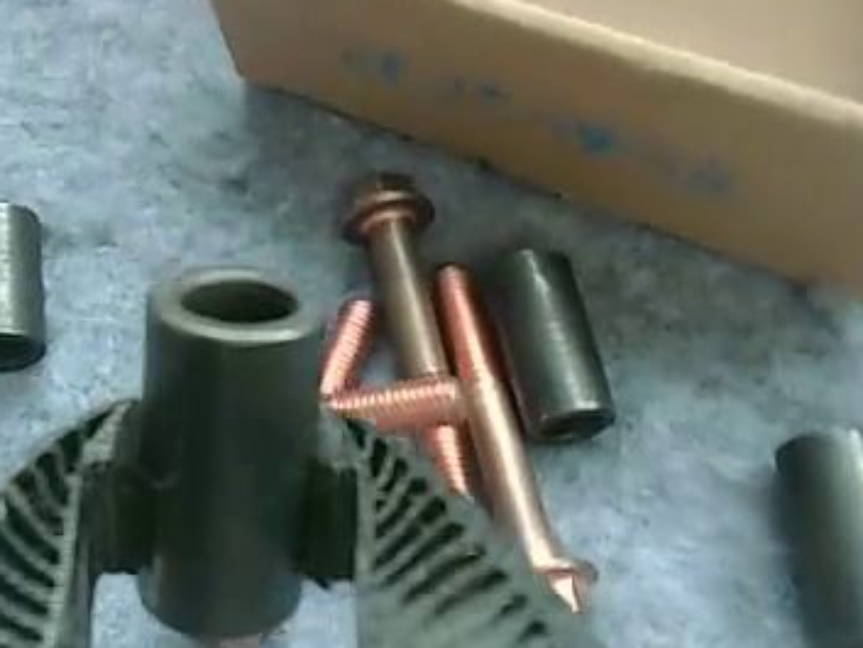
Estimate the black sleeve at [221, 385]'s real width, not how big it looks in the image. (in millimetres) 17 mm
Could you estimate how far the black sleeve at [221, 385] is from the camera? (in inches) 4.1 in
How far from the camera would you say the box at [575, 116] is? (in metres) 0.210 m
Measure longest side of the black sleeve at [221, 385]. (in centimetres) 3.9 cm
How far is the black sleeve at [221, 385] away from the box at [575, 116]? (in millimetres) 127 mm
